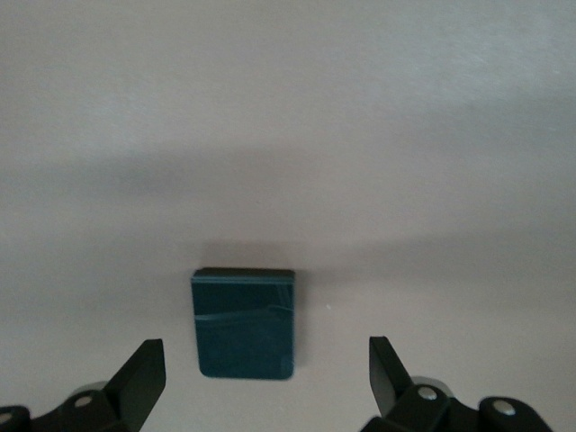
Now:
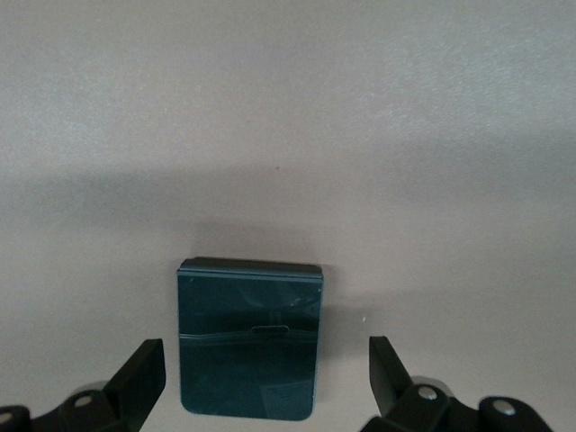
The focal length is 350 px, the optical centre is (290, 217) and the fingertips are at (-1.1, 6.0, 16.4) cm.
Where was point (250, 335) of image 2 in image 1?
[249, 314]
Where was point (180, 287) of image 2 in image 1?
[193, 290]
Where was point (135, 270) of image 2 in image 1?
[159, 277]
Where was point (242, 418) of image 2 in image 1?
[245, 379]
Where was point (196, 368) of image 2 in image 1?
[209, 344]
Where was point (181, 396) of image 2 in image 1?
[199, 365]
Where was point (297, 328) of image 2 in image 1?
[280, 311]
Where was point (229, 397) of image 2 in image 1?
[234, 364]
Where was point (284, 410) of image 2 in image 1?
[274, 373]
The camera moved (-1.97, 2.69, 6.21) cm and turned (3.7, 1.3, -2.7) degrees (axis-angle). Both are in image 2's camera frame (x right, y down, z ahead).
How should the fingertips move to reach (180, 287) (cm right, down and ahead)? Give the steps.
Match in image 1: (193, 290)
Lens distortion: small
Without the rotation = (193, 290) rotated by (-3.7, -1.3, 2.7) degrees = (179, 310)
Disparity in y = 310 - 287 = 23 px
Pixels from centre = 310 - 217 = 93 px
Depth = (focal length · move down - pixels from centre · move ahead) / disparity = (350 · 2.69 - 93 · 6.21) / 23 = (941.5 - 577.53) / 23 = 363.97 / 23 = 15.8 cm
Right of the camera = (x - centre x) · depth / focal length = (180 - 290) · 15.8 / 350 = -5.0 cm
Down from the camera = (y - centre y) · depth / focal length = (287 - 217) · 15.8 / 350 = 3.2 cm
From the fingertips = (right, down, depth) - fingertips = (-5.0, 3.2, 15.8) - (-1.1, 6.0, 16.4) = (-3.9, -2.8, -0.6) cm
Would closing now pinch that exact spot? no
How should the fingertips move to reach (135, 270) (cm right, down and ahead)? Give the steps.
Match in image 1: (159, 277)
Lens distortion: small
Without the rotation = (159, 277) rotated by (-3.7, -1.3, 2.7) degrees = (145, 295)
Disparity in y = 295 - 270 = 25 px
Pixels from centre = 295 - 217 = 78 px
Depth = (focal length · move down - pixels from centre · move ahead) / disparity = (350 · 2.69 - 78 · 6.21) / 25 = (941.5 - 484.38) / 25 = 457.12 / 25 = 18.3 cm
Right of the camera = (x - centre x) · depth / focal length = (135 - 290) · 18.3 / 350 = -8.1 cm
Down from the camera = (y - centre y) · depth / focal length = (270 - 217) · 18.3 / 350 = 2.8 cm
From the fingertips = (right, down, depth) - fingertips = (-8.1, 2.8, 18.3) - (-1.1, 6.0, 16.4) = (-7.0, -3.2, 1.9) cm
Would closing now pinch that exact spot? no
